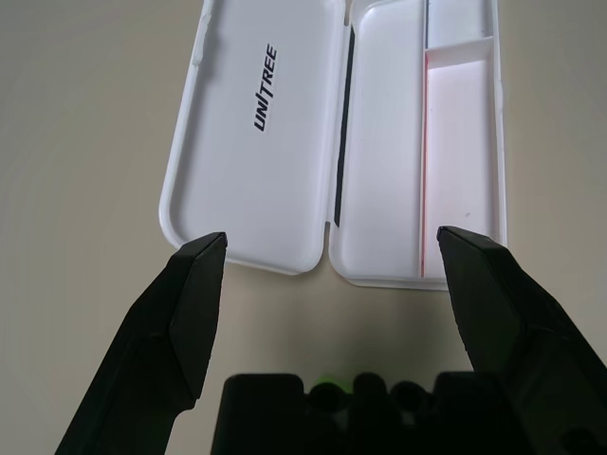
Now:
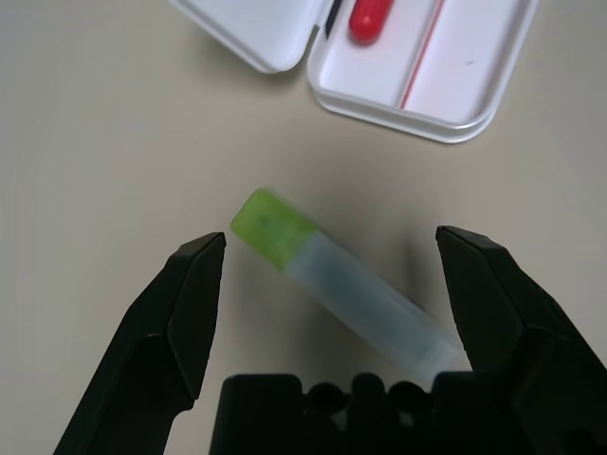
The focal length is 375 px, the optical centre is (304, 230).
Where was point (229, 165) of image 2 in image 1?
[284, 358]
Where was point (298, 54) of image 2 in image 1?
[318, 251]
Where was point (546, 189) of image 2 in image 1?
[587, 314]
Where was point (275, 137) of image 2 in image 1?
[318, 323]
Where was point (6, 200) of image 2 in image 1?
hidden
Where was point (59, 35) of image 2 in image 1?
[116, 274]
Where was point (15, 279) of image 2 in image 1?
out of view
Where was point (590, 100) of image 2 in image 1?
[588, 223]
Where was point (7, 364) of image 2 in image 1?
out of view
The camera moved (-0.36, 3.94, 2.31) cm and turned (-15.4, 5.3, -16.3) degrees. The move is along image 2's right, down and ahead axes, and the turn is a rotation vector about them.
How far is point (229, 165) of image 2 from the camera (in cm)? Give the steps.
In image 1: (284, 358)
Lens distortion: small
Without the rotation = (284, 358) rotated by (15.4, -5.3, 16.3) degrees = (231, 240)
Disparity in y = 240 - 165 = 75 px
Pixels from centre = 240 - 230 = 10 px
Depth = (focal length · move down - pixels from centre · move ahead) / disparity = (375 · 3.94 - 10 · 2.31) / 75 = (1477.5 - 23.1) / 75 = 1454.4 / 75 = 19.4 cm
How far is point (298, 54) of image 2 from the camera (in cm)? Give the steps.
In image 1: (318, 251)
Lens distortion: small
Without the rotation = (318, 251) rotated by (15.4, -5.3, 16.3) degrees = (291, 148)
Disparity in y = 148 - 54 = 94 px
Pixels from centre = 148 - 230 = -82 px
Depth = (focal length · move down - pixels from centre · move ahead) / disparity = (375 · 3.94 - (-82) · 2.31) / 94 = (1477.5 - (-189.42)) / 94 = 1666.92 / 94 = 17.7 cm
